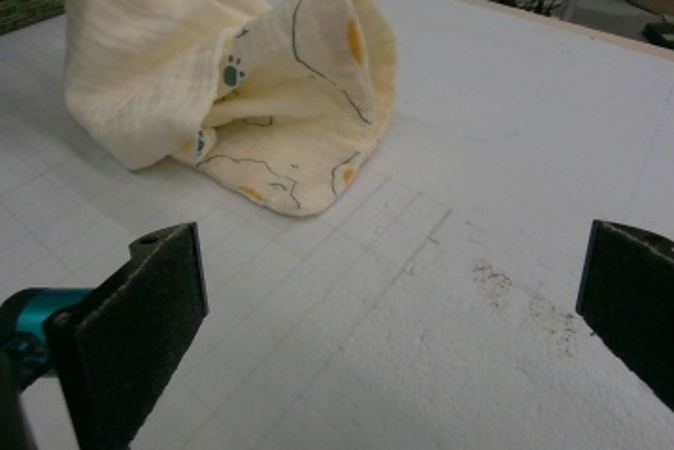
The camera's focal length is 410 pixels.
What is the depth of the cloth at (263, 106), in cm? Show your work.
Actual size ~ 18.7 cm
Edge pixels: (68, 106), (391, 106)
Size in the image = 391 - 68 = 323 px
Depth = focal length * actual size / size in the image = 410 * 18.7 / 323 = 23.7 cm
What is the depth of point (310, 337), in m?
0.169
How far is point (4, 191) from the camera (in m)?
0.222
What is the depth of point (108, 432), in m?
0.061
